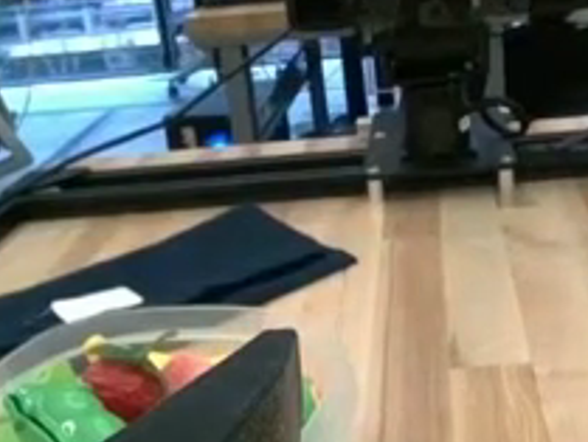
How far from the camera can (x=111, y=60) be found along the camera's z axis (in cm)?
414.3

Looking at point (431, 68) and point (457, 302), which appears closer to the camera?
point (457, 302)

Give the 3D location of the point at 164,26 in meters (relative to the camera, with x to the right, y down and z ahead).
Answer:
(-0.556, -0.852, 4.053)

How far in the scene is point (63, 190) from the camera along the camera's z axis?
2.770 ft

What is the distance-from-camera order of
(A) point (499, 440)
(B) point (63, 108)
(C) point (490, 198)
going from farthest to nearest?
(B) point (63, 108)
(C) point (490, 198)
(A) point (499, 440)

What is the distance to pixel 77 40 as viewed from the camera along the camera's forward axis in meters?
4.131

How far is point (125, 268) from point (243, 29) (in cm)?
139.9

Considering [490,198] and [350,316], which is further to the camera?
[490,198]

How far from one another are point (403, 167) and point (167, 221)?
199 mm

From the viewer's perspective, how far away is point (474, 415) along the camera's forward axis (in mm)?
437

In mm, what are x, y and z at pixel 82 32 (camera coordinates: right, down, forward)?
(-919, -834, 4115)

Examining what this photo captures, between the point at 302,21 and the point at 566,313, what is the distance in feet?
0.807

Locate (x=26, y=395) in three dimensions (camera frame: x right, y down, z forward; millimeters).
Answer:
(-117, 77, 419)

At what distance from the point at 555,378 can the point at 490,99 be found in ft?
1.145

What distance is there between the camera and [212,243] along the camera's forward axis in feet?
2.188

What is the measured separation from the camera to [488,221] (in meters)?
0.670

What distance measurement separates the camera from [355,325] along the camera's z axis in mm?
542

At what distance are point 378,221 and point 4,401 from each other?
34.9 centimetres

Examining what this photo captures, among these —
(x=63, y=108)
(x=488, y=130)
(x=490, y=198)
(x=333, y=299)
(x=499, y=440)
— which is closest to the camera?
(x=499, y=440)

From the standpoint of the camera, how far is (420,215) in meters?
0.701

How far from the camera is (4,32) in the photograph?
415.3 cm

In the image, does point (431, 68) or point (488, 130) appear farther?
point (488, 130)

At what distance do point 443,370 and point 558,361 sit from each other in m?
0.061
